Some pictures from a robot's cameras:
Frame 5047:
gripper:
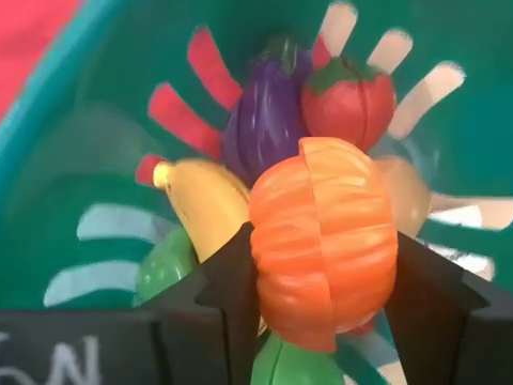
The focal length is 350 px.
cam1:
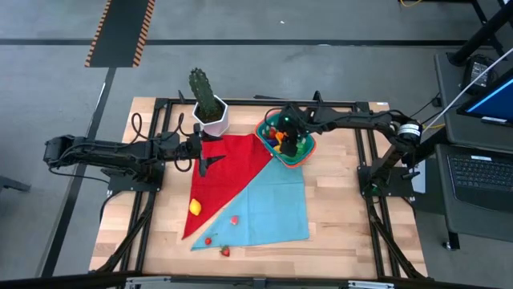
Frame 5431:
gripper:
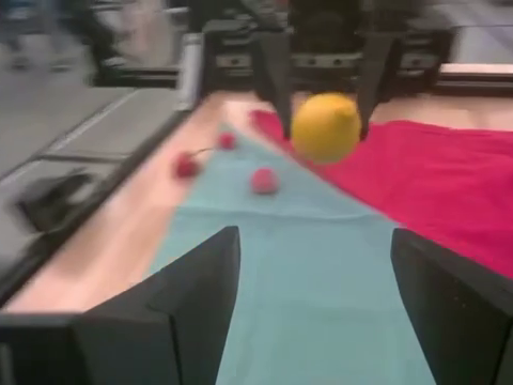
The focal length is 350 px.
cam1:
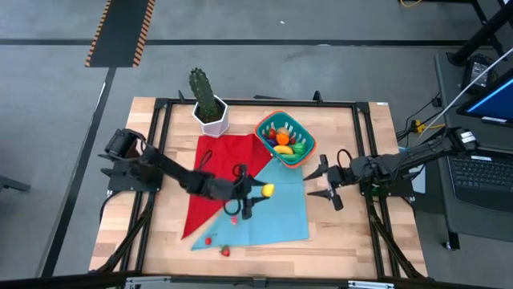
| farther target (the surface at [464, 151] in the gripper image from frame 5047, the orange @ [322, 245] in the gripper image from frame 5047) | surface at [464, 151] in the gripper image from frame 5047 |
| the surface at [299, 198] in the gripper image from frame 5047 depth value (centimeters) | 8.3 |
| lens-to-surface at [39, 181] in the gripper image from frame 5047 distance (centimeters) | 9.9 |
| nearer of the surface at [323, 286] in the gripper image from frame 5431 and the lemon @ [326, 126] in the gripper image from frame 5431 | lemon @ [326, 126] in the gripper image from frame 5431 |
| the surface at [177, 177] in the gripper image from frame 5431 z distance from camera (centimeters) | 46.0 |
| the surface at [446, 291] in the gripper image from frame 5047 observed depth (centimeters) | 6.5 |
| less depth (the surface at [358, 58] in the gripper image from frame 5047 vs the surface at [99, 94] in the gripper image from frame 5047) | surface at [99, 94] in the gripper image from frame 5047 |
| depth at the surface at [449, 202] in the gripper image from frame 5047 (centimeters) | 16.0 |
